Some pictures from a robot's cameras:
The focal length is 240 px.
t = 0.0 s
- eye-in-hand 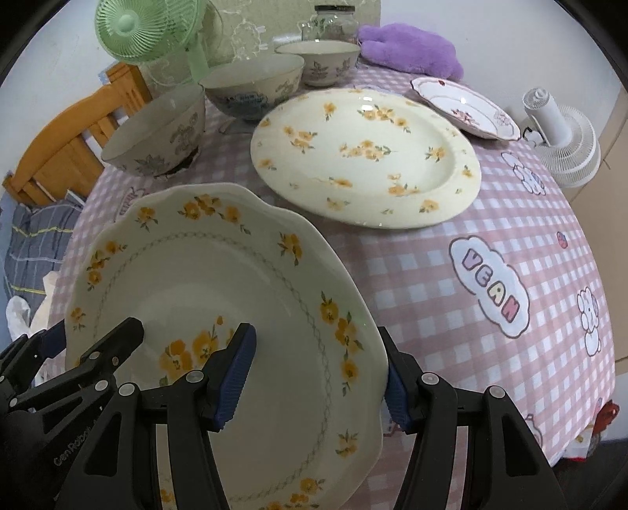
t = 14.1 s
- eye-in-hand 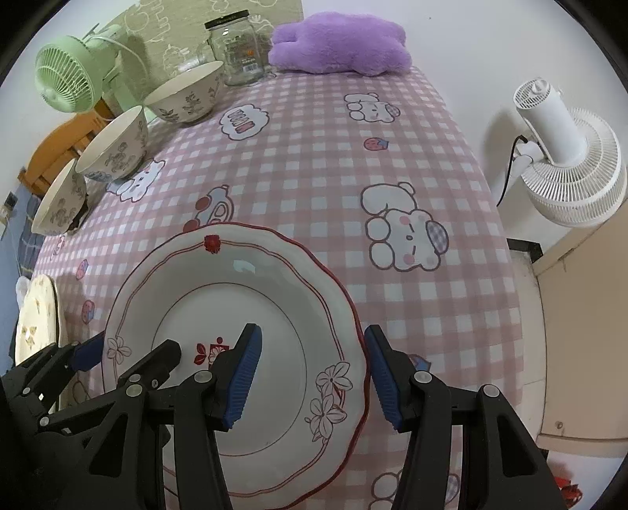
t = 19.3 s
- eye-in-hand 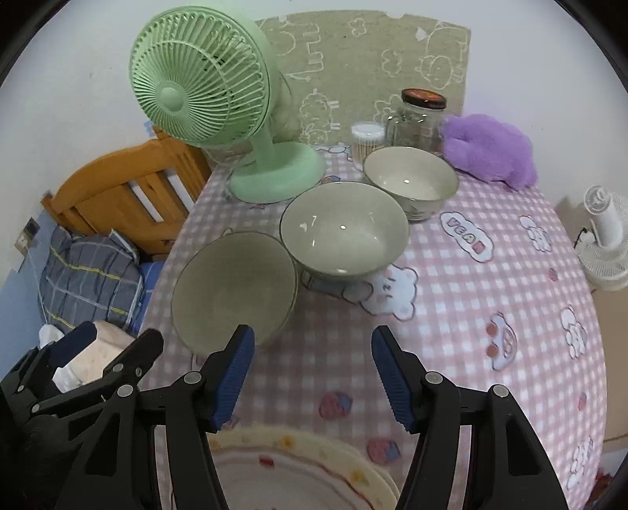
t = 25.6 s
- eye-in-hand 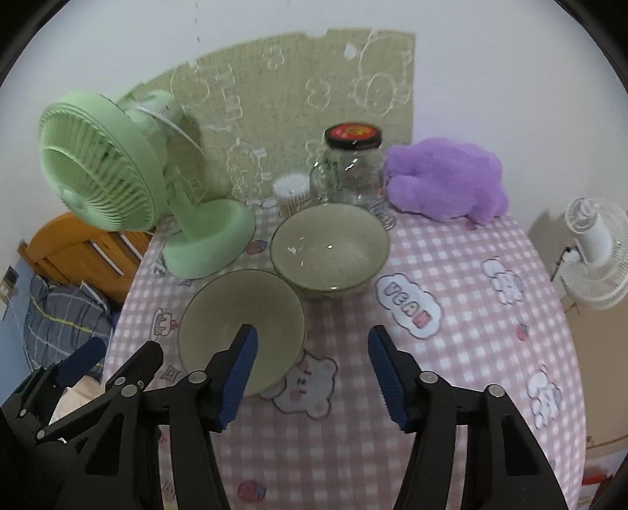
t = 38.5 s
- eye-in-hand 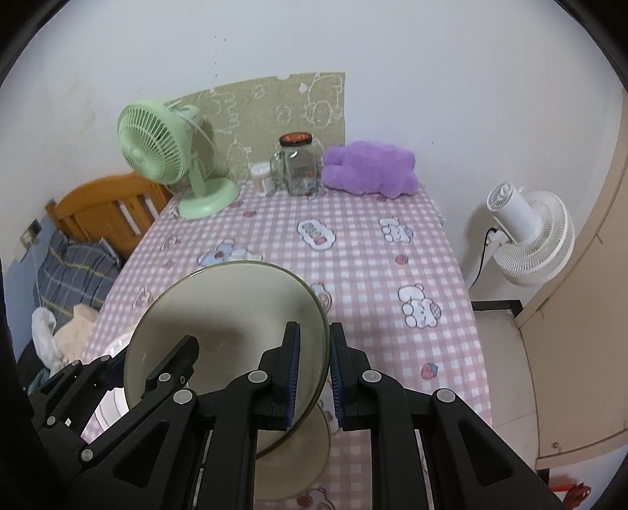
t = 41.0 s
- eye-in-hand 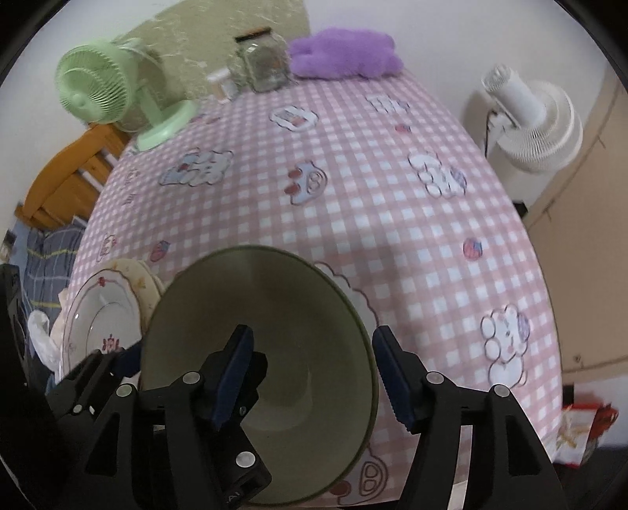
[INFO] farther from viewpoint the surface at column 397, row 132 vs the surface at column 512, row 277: The surface at column 397, row 132.
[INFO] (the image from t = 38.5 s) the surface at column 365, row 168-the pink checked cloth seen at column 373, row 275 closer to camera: The pink checked cloth seen at column 373, row 275.
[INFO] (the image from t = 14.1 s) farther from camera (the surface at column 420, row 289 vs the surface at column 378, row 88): The surface at column 378, row 88.
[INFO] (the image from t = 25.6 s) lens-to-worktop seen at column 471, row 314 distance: 9 inches.
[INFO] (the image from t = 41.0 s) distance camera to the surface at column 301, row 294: 4 inches.
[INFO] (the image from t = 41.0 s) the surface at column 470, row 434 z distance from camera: 5 inches.
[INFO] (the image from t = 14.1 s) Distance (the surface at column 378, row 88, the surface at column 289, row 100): 5 inches.
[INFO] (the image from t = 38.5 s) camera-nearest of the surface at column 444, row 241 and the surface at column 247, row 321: The surface at column 247, row 321.
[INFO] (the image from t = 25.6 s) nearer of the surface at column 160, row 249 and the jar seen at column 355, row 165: The jar seen at column 355, row 165.
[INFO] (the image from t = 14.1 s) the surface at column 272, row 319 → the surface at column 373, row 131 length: 8 inches.
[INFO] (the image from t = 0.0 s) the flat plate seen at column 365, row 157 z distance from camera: 8 inches.
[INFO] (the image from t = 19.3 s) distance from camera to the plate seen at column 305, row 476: 5 inches.
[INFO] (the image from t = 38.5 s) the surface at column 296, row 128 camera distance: 20 inches.
